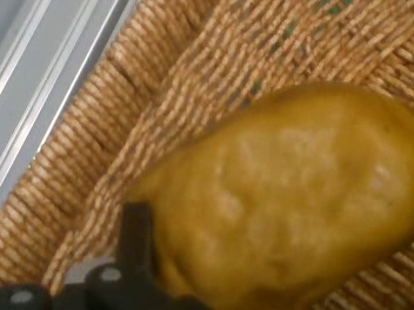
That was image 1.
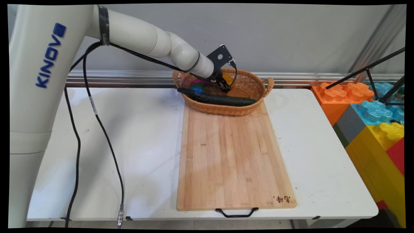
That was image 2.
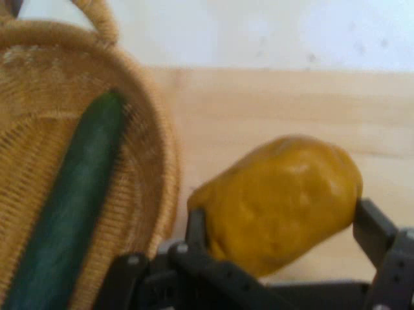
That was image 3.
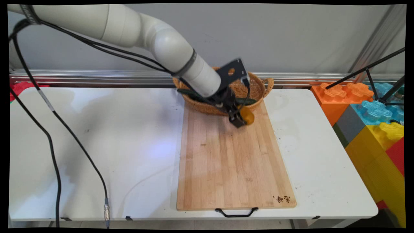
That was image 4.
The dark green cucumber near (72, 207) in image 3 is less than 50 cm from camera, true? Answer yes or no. Yes.
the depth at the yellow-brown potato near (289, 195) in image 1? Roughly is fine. The camera is 17 cm from the yellow-brown potato near (289, 195) in image 1.
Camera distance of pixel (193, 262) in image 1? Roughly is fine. Roughly 17 cm.
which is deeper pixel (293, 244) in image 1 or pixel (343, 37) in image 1 Pixel (343, 37) in image 1 is the more distant one.
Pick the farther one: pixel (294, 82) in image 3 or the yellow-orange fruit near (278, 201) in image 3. Pixel (294, 82) in image 3 sits farther back.
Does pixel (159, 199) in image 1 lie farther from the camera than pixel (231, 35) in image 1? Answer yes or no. No.
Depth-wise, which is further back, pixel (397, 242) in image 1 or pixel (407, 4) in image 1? Pixel (407, 4) in image 1, it's more distant.
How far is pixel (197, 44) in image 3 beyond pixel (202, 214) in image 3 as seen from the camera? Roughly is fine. Pixel (197, 44) in image 3 is farther by 18 cm.
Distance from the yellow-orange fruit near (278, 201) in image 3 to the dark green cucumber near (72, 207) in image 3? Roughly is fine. It comes to 16 cm.
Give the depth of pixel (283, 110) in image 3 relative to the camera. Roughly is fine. About 31 cm from the camera.
